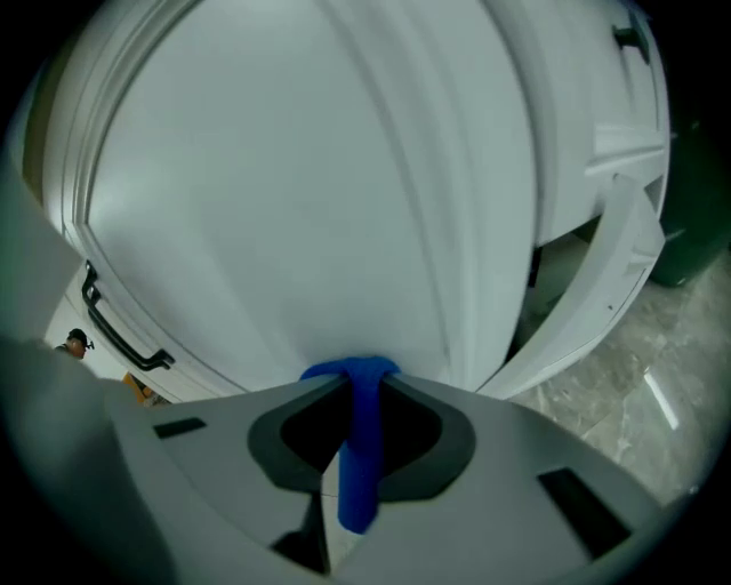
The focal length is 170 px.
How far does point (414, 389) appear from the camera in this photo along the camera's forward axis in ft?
0.263

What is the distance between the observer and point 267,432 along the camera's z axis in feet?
0.141

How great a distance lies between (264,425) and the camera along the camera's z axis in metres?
0.046

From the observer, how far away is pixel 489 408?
0.176 feet

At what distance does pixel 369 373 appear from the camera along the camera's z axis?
4.02 inches

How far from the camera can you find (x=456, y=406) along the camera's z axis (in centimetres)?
6.0

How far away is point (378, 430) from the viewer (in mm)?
94

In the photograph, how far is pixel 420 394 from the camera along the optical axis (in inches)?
2.88

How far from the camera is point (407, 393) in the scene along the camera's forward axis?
0.075 meters
